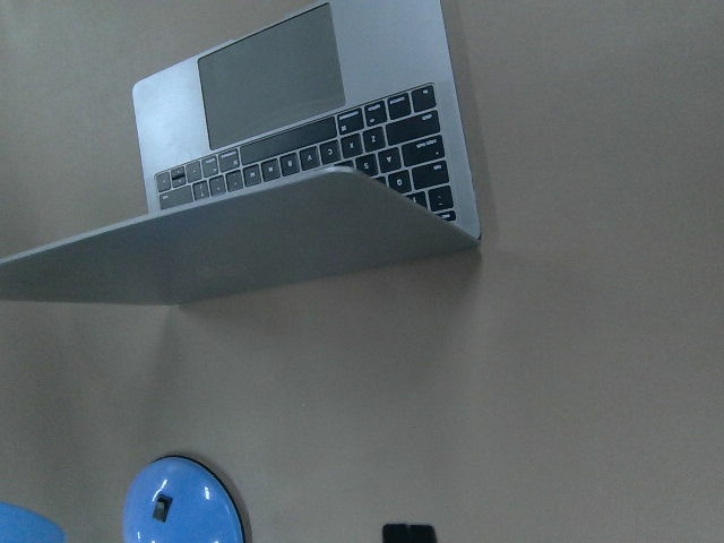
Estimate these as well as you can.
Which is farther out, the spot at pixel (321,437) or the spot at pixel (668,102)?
the spot at pixel (321,437)

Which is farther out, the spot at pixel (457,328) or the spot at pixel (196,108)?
the spot at pixel (196,108)

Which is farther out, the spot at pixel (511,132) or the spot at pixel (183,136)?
the spot at pixel (183,136)

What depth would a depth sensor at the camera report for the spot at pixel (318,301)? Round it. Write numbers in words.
forty-three centimetres

